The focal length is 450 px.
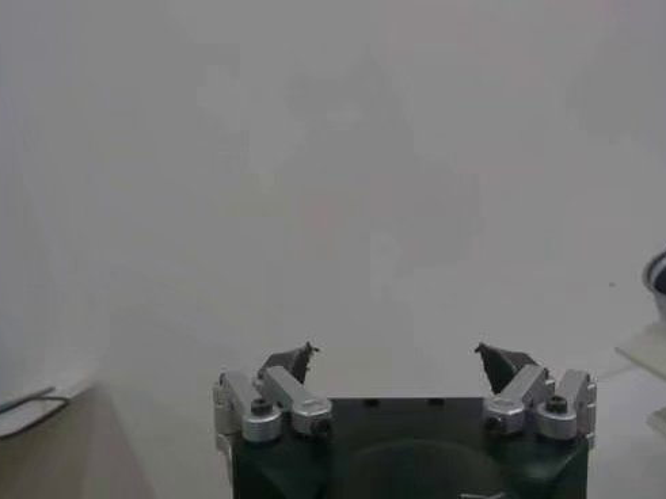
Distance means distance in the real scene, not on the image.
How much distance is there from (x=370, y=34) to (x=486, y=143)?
210mm

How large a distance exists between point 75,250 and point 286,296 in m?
0.291

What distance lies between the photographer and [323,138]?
23.66 inches

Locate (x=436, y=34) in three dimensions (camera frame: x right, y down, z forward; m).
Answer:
(0.137, -0.285, 0.582)

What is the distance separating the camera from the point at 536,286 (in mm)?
616

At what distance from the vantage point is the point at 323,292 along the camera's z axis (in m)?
0.627

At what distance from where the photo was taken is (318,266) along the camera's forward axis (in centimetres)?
62.3

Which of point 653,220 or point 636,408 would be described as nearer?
point 636,408

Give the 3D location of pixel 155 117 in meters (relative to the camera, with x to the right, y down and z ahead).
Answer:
(-0.231, -0.173, 0.605)

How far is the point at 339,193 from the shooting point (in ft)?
1.999

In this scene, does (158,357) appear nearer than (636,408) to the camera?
No

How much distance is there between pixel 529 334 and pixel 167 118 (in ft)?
1.908

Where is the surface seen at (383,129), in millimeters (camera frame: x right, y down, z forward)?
(68, -161, 597)

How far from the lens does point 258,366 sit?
64.4 centimetres

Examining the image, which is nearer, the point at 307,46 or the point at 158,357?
the point at 307,46

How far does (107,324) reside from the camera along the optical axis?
2.111 ft

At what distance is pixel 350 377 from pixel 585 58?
0.550 meters

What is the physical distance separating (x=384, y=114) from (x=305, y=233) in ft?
0.631

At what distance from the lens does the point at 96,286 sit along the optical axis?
0.637 m

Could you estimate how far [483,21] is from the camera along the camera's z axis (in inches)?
22.74

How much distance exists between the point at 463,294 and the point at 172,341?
0.413 metres
